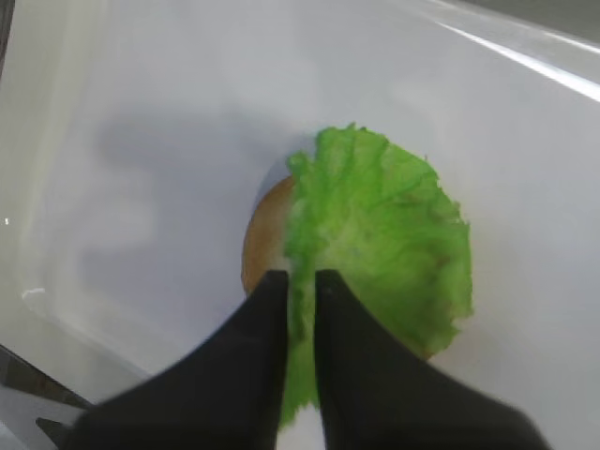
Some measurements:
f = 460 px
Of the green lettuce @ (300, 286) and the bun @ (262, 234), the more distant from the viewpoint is the bun.
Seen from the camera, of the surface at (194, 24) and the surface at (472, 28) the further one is the surface at (194, 24).
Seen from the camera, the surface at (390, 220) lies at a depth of 0.157 m.
